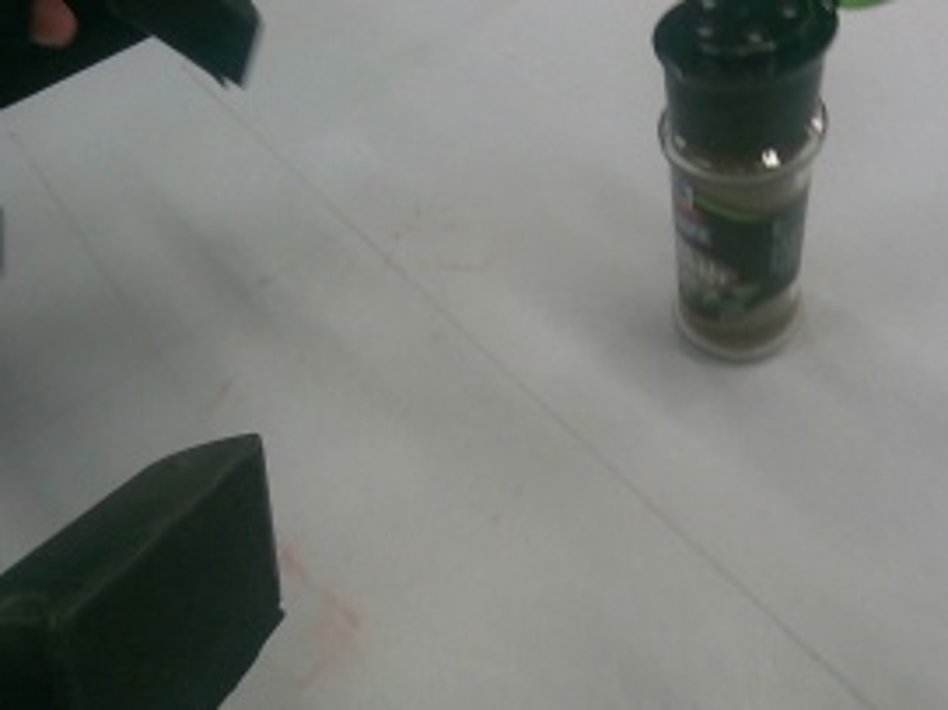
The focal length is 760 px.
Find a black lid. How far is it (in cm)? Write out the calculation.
Location: (739, 47)
Opposite edges: (666, 76), (820, 76)
Apparent span = 820 − 666 = 154 px
Actual span ≈ 3.4 cm
Distance from the camera = focal length × actual span / apparent span = 760 × 3.4 / 154 = 16.8 cm
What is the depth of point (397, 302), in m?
0.29
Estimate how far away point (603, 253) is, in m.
0.29
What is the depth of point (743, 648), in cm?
19.8
